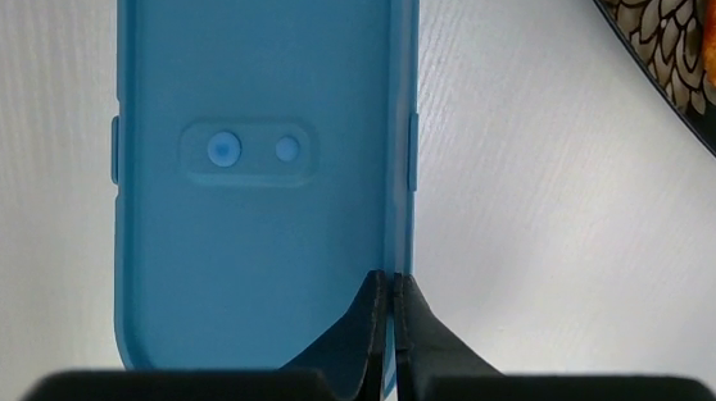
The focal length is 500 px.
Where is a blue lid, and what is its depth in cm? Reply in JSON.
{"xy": [264, 151], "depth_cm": 16.1}
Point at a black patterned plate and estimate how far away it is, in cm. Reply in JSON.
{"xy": [656, 49], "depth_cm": 19.9}
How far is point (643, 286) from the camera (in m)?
0.29
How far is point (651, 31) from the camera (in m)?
0.20
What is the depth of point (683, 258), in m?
0.28
